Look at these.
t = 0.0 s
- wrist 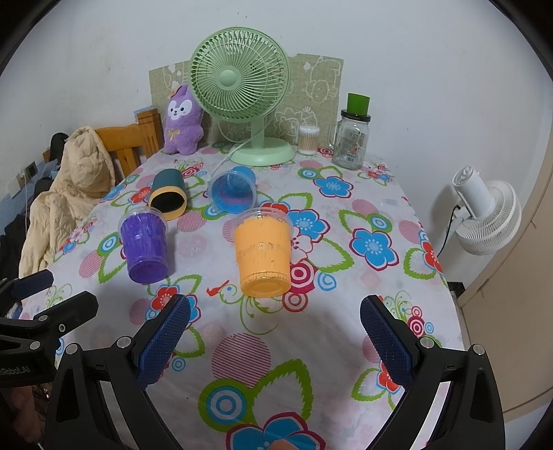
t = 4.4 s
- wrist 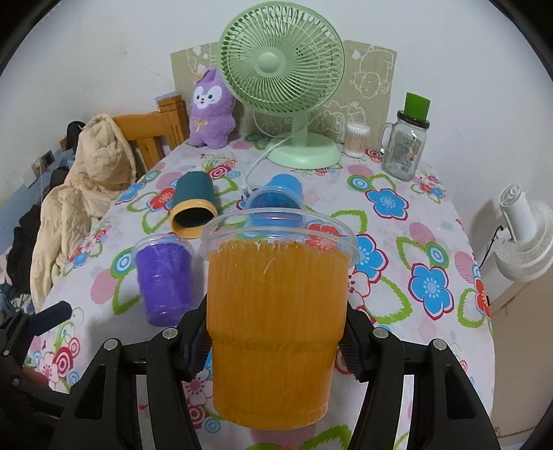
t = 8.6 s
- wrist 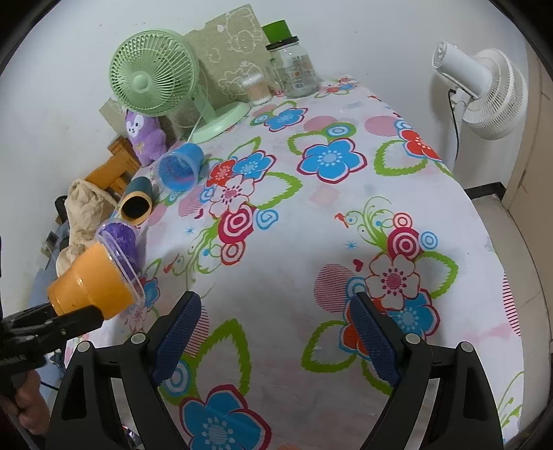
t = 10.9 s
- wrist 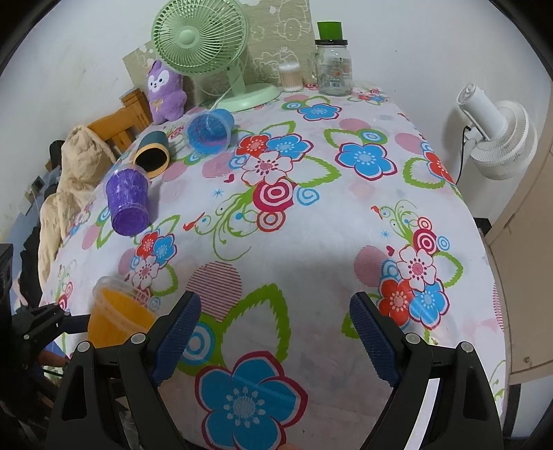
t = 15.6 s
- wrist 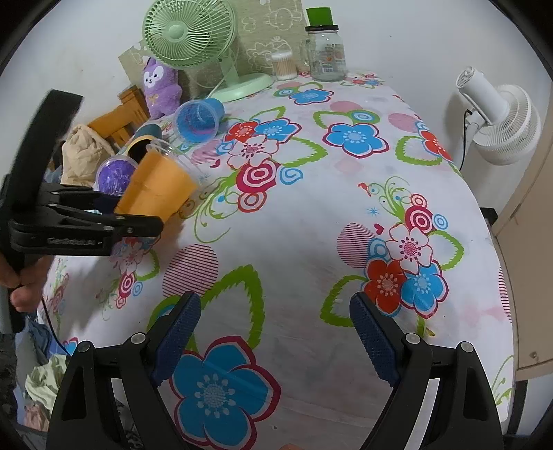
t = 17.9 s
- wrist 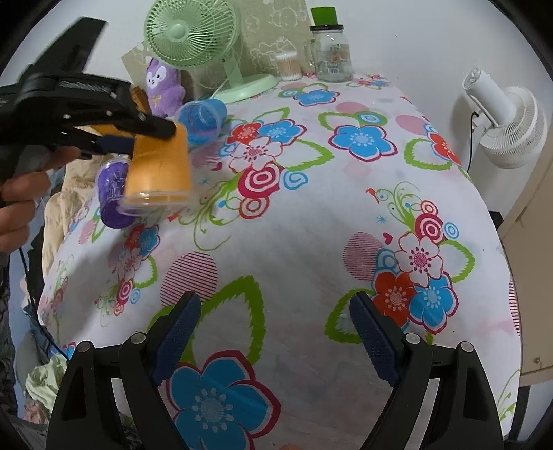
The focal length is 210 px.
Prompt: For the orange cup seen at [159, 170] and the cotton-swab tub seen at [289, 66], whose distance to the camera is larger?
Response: The cotton-swab tub

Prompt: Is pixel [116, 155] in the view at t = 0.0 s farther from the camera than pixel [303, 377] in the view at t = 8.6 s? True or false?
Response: True

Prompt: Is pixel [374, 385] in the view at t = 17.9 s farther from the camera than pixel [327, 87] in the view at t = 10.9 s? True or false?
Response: False

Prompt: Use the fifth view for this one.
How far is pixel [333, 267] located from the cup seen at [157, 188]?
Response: 0.163 m

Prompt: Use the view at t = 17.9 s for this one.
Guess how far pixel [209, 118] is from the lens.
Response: 0.317 m

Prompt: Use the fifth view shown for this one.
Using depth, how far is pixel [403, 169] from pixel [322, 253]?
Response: 0.130 m

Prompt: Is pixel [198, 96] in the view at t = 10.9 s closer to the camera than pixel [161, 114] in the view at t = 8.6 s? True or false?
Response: False

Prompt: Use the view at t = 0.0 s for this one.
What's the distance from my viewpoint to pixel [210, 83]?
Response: 0.326 m

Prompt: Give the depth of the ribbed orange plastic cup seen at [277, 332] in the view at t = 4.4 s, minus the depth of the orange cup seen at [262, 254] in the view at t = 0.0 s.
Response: -0.142 m

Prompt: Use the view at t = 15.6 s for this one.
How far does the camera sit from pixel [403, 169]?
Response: 0.184 m

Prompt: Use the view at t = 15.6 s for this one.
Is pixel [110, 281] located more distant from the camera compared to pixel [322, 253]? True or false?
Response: True

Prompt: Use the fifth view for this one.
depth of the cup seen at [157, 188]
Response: 0.168 m

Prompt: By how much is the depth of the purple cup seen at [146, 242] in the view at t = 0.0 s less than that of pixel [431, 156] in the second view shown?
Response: 0.220 m

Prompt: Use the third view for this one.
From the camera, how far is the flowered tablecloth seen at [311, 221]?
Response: 0.189 m

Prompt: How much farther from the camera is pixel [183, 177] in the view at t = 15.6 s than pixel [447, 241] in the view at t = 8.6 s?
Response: 0.052 m

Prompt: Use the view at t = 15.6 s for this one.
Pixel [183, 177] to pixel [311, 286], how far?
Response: 0.144 m

